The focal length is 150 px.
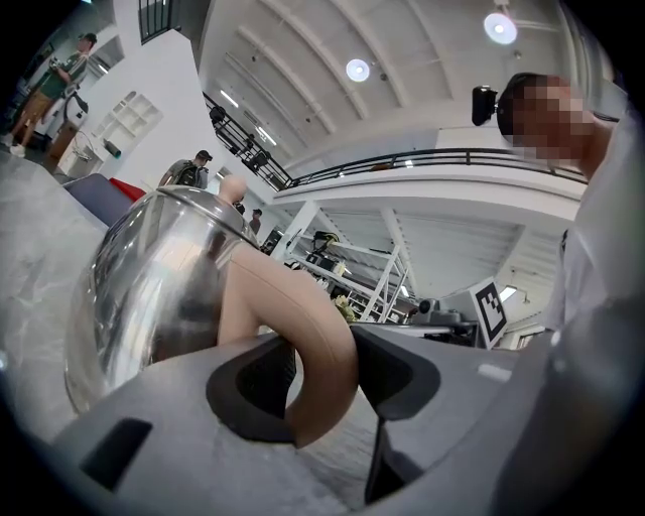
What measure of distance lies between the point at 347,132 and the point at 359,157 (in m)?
1.047

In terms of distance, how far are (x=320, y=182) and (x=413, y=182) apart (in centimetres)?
192.6

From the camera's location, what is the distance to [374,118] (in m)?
3.719

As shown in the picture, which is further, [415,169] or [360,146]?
[360,146]

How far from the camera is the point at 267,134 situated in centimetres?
561.6

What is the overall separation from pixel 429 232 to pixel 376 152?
3.100 m

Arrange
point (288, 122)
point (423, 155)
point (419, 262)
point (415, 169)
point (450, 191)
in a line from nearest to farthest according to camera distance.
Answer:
point (450, 191)
point (415, 169)
point (423, 155)
point (419, 262)
point (288, 122)

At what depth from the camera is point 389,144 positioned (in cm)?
343.2

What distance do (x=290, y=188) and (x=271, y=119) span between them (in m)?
4.262

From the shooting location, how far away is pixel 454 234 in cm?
205.7

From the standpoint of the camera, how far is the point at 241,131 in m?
3.737

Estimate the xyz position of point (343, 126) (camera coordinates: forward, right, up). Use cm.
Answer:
(458.9, 74.0, 477.2)

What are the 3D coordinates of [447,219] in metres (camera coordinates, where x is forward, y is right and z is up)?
(1.895, 1.889, 0.557)

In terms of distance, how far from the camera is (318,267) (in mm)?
2074

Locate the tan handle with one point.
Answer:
(320, 339)

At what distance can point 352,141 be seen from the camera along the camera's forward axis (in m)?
3.947

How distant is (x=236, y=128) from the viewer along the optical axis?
11.783 feet

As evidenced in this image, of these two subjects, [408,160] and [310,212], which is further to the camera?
[310,212]
